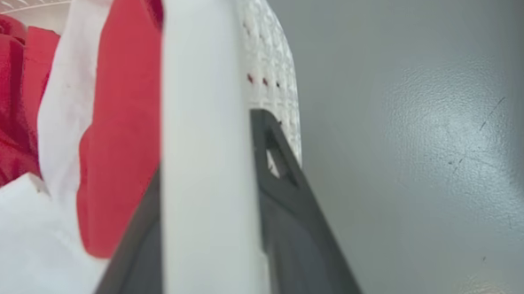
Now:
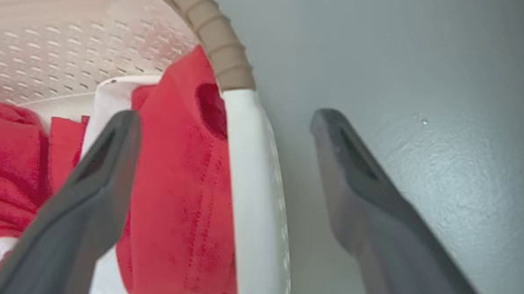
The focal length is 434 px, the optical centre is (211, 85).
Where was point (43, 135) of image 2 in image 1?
[17, 49]
